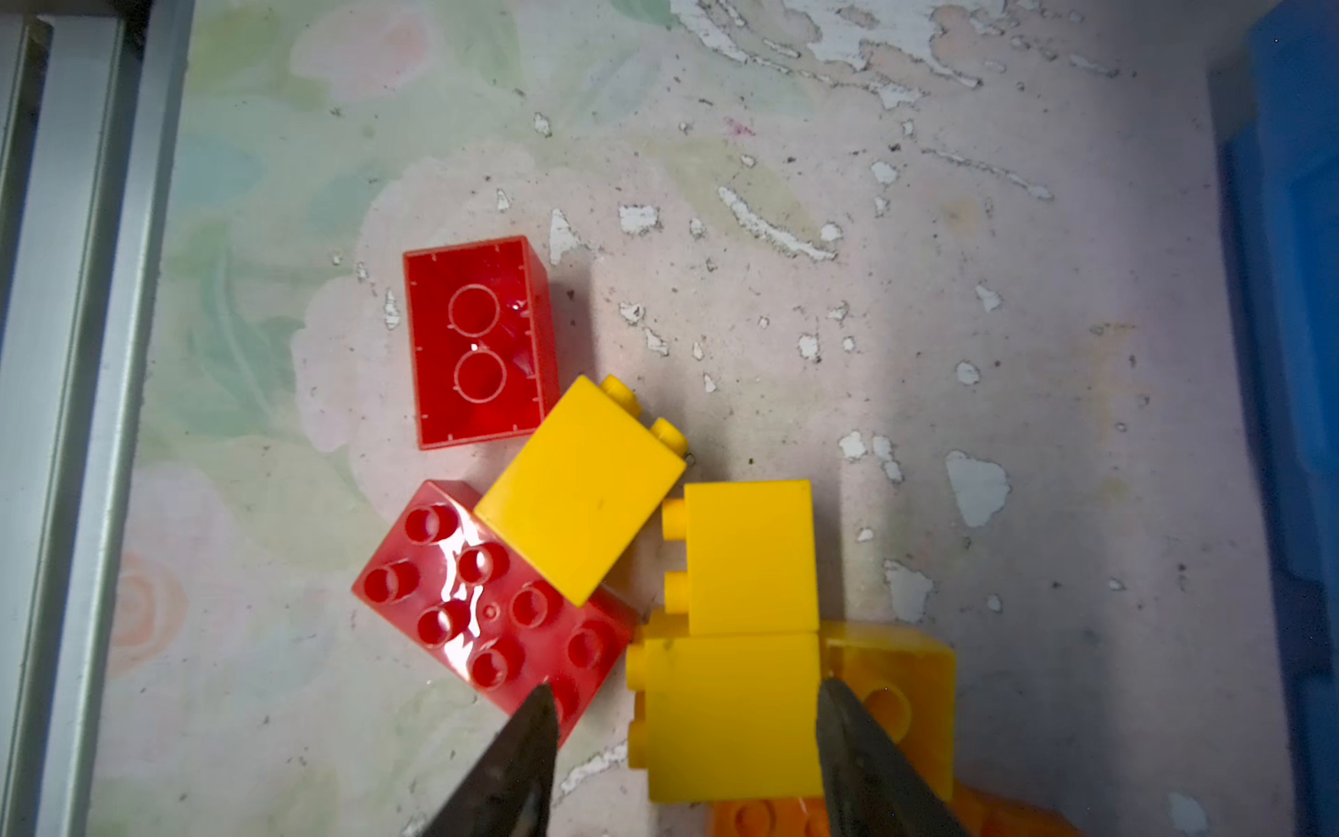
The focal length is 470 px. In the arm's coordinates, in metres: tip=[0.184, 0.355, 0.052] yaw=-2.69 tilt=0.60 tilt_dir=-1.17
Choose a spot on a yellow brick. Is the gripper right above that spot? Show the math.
Yellow brick: at (725, 716)
Spot straight below the gripper: (674, 677)
Error right in the picture ≈ 0.012 m
Error up in the picture ≈ -0.007 m
Picture right, in the arm's axes = (cos(yaw), sin(yaw)) = (cos(-2.69), sin(-2.69)) = (-0.900, -0.436)
Picture up, in the arm's axes = (-sin(yaw), cos(yaw)) = (0.436, -0.900)
Move = error right × picture right + error up × picture up = 0.012 × (-0.900, -0.436) + (-0.007) × (0.436, -0.900) = (-0.014, 0.001) m
Target = tip + move = (0.184, 0.355) + (-0.014, 0.001) = (0.170, 0.356) m
Length of the move = √((-0.014)² + 0.001²) = 0.014 m
Lined up (within 0.02 m)? 0.014 < 0.02, so yes
